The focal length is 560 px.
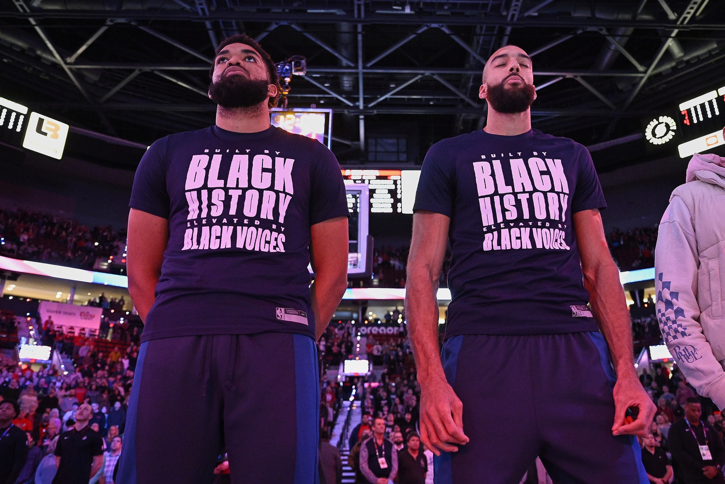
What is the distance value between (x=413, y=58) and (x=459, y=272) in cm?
2006

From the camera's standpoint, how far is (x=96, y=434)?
21.4 ft

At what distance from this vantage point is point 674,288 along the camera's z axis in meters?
2.29

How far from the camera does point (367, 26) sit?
17.2 metres

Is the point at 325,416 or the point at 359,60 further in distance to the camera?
the point at 359,60

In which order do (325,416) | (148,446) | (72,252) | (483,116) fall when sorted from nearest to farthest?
1. (148,446)
2. (325,416)
3. (483,116)
4. (72,252)

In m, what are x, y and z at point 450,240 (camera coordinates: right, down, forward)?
(0.35, 0.00, 2.26)

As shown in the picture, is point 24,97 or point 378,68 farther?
point 24,97

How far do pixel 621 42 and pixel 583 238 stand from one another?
57.0 ft

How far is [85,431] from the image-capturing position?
6.47 meters

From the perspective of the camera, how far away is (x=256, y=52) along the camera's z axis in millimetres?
2457

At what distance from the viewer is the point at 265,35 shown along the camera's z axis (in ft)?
49.6

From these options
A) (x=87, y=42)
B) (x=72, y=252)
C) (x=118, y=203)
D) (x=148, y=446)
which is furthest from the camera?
(x=118, y=203)

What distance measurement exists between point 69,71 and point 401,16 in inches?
418

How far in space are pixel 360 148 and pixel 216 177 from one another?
21374 mm

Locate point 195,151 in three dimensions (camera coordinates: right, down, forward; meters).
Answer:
(-0.66, -0.35, 2.20)

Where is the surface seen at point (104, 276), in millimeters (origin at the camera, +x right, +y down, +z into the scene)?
(-10845, 1451, 23625)

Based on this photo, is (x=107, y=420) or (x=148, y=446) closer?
(x=148, y=446)

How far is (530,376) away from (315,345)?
0.74 meters

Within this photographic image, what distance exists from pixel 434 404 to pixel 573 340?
521 millimetres

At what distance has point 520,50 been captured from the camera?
2.45 meters

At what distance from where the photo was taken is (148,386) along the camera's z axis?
5.90 ft

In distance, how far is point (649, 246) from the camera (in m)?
23.0
